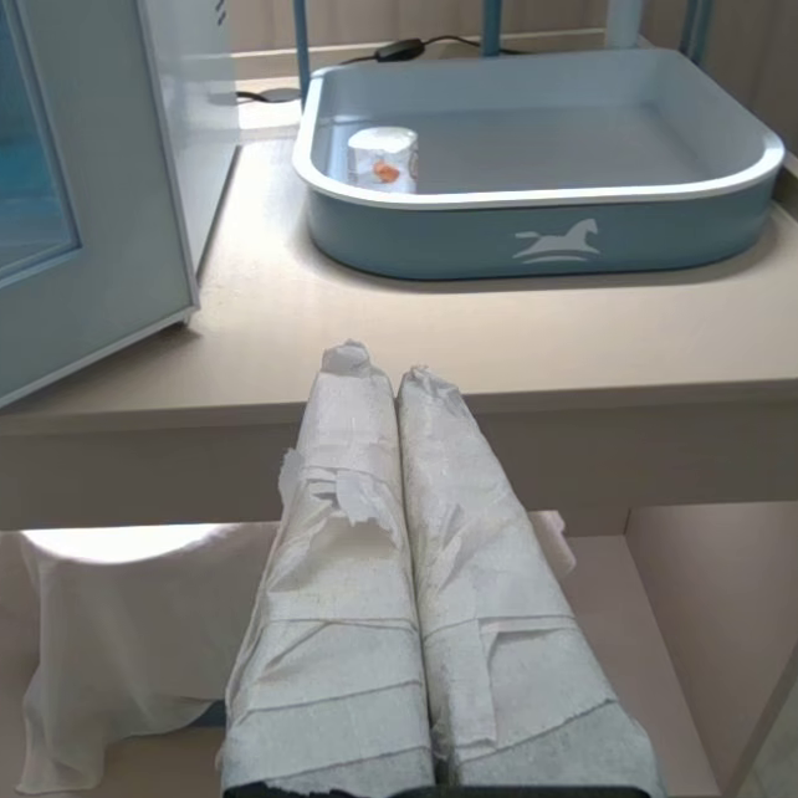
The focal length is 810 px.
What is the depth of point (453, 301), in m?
0.531
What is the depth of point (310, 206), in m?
0.583
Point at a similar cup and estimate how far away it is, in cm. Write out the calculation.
Pixel: (383, 157)
Edges: (349, 159), (415, 159)
Size in pixels = 415 - 349 = 66 px
Real size ≈ 4.7 cm
Depth = focal length × real size / size in pixels = 810 × 4.7 / 66 = 57.7 cm
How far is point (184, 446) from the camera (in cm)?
48.0
